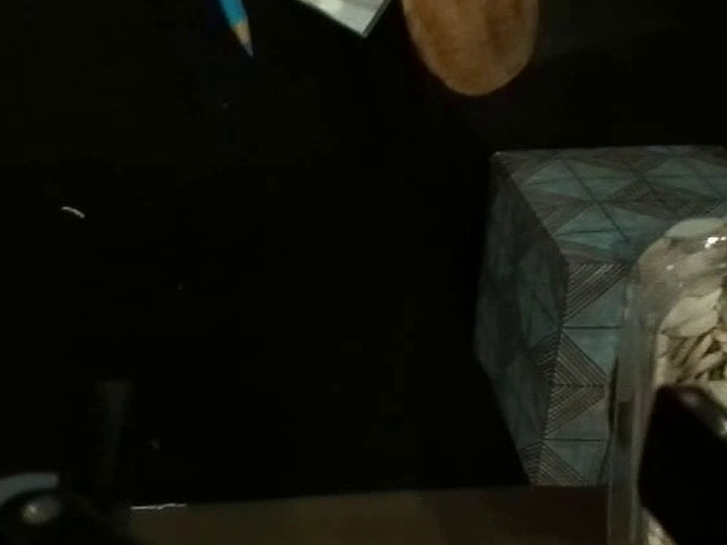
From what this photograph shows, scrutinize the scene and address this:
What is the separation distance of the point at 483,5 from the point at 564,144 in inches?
5.90

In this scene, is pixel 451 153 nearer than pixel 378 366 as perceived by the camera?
Yes

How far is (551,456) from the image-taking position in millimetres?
441

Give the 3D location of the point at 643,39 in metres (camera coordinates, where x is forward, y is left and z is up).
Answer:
(0.487, -0.129, 0.110)

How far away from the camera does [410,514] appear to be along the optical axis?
1.949 feet

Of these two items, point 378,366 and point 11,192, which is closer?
point 11,192

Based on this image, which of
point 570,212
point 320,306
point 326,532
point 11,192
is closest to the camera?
point 570,212

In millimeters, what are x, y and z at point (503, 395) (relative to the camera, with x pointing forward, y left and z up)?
(487, -67, -61)

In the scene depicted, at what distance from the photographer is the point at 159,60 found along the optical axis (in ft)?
1.52

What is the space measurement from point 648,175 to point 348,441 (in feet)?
0.75

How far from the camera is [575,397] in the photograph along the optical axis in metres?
0.42

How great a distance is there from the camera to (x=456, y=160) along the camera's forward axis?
504mm

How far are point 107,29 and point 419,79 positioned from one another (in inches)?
6.07

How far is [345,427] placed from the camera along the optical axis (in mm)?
575

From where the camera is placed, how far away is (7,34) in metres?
0.45

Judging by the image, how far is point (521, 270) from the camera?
45.3 cm

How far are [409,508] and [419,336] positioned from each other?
119 millimetres

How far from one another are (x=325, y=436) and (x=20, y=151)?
9.67 inches

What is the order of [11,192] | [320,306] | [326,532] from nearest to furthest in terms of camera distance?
[11,192] < [320,306] < [326,532]

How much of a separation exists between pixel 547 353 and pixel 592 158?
0.396 ft

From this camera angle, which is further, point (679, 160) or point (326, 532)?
point (326, 532)

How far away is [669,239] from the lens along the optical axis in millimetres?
381

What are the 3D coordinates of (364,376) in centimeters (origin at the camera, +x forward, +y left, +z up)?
(55.9, 0.0, -6.1)
